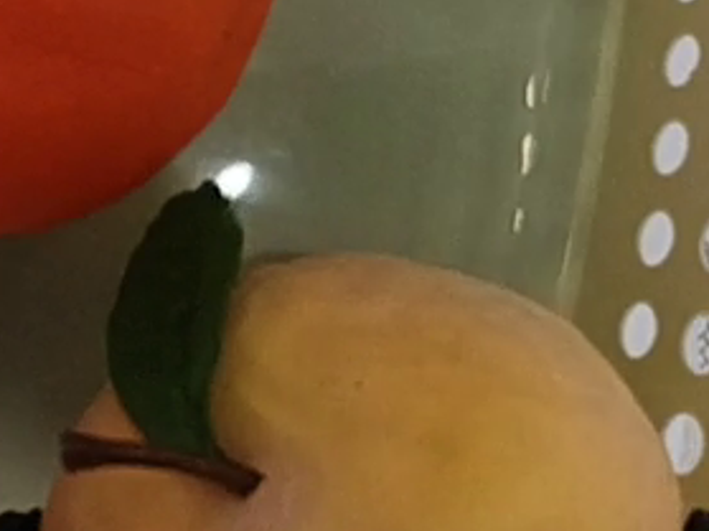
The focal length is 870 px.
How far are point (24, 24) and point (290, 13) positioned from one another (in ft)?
0.237

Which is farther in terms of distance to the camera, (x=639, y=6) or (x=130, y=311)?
(x=639, y=6)

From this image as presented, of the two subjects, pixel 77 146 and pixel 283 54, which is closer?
pixel 77 146

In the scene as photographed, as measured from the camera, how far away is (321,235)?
137 millimetres

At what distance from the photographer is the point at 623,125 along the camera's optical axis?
0.143 meters

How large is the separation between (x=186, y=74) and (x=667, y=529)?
6.6cm

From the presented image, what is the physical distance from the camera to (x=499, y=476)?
75 millimetres

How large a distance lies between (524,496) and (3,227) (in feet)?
0.189

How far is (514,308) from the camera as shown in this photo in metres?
0.090

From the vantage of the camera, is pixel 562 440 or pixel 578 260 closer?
pixel 562 440

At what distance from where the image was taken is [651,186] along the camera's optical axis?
0.133 meters

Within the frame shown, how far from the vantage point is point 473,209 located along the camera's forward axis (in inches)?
5.69

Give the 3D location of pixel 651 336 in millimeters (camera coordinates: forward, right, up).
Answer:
(128, 45, -12)

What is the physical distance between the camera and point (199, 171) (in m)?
0.131

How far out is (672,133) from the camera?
0.130 metres

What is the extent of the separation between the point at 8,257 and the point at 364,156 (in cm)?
5.8

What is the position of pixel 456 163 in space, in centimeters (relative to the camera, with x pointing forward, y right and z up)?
(14.3, 1.7, 1.7)

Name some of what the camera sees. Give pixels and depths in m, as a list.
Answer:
- peach [369, 506]: 0.074 m
